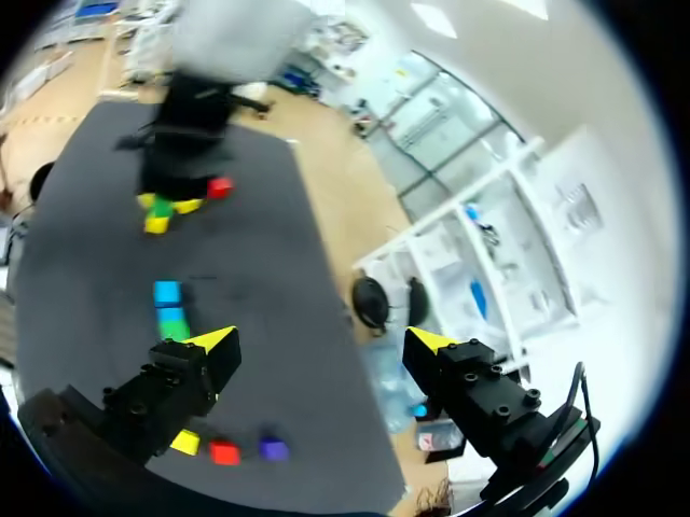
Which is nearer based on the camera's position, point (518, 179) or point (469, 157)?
point (518, 179)

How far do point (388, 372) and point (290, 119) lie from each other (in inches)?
118.05

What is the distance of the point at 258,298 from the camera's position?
388 millimetres

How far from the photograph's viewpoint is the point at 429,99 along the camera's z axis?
304.9cm

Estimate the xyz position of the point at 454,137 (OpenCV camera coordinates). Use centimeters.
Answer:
(196.5, -176.2, 284.1)

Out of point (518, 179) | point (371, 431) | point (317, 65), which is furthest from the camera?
point (317, 65)

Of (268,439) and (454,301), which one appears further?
(454,301)

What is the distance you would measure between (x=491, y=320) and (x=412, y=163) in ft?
9.48

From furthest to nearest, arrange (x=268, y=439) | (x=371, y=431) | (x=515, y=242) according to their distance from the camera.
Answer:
(x=515, y=242) > (x=371, y=431) > (x=268, y=439)

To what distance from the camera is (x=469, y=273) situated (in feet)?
4.95

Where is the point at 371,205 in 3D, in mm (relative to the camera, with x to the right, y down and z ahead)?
(539, -563, 2792)

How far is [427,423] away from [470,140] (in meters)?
3.62

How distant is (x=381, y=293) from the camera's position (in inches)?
51.84

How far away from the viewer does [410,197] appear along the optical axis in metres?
3.51

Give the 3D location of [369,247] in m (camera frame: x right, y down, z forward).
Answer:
(0.408, -0.028, 2.261)

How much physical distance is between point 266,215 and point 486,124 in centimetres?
362.5

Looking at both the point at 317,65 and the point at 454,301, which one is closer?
the point at 454,301

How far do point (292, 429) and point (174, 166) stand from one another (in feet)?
1.31

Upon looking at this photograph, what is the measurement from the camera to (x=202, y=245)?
14.18 inches

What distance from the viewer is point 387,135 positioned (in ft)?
12.38

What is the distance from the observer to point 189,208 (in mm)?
360

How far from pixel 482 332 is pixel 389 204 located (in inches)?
89.18

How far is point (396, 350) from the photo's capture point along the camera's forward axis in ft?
3.87
